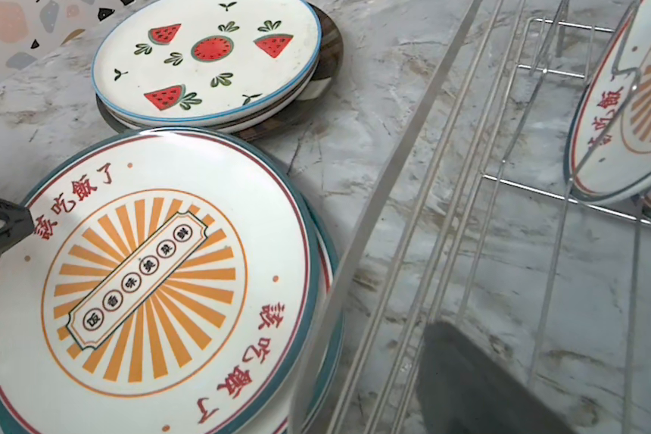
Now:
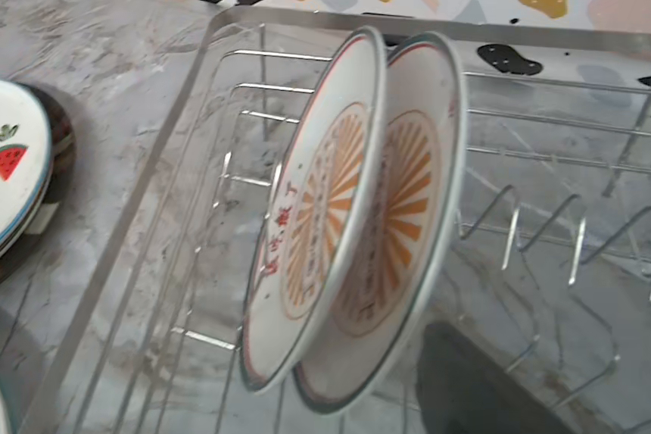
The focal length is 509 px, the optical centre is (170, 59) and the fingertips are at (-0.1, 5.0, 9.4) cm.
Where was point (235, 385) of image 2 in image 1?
[552, 249]
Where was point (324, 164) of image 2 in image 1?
out of view
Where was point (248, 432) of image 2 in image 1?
[575, 290]
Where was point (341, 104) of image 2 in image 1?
out of view
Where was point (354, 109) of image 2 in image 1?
out of view
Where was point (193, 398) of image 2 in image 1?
[501, 252]
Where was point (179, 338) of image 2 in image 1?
[471, 202]
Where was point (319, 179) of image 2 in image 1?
out of view
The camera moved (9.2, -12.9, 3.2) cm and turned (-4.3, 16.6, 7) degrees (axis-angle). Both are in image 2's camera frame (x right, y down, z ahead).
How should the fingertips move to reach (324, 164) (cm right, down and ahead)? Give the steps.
In image 1: out of view, so can't triangulate
Depth by eye ≈ 26.9 cm
Right of the camera ≈ 8.1 cm
Down from the camera ≈ 5.2 cm
Offset = (right, down, depth) - fingertips = (8.1, 5.2, 26.9) - (-0.1, 5.0, 9.4) = (8.2, 0.2, 17.5) cm
Would closing now pinch that exact spot? no
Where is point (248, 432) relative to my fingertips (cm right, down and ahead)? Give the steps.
In image 1: (575, 290)
Lens distortion: small
Corrected for the turn = (575, 290) rotated by (4.3, -16.6, -7) degrees = (386, 180)
Shift in y = 180 - 432 = -252 px
Pixels from centre = 180 - 59 = 121 px
Depth = (focal length × move down - pixels from centre × move ahead) / shift = (509 × (-12.9) - 121 × 3.2) / (-252) = (-6566.1 - 387.2) / (-252) = -6953.3 / (-252) = 27.6 cm
Right of the camera ≈ 4.2 cm
Down from the camera ≈ 18.9 cm
Offset = (right, down, depth) - fingertips = (4.2, 18.9, 27.6) - (-0.1, 5.0, 9.4) = (4.3, 13.9, 18.2) cm
Would closing now pinch that exact spot? no
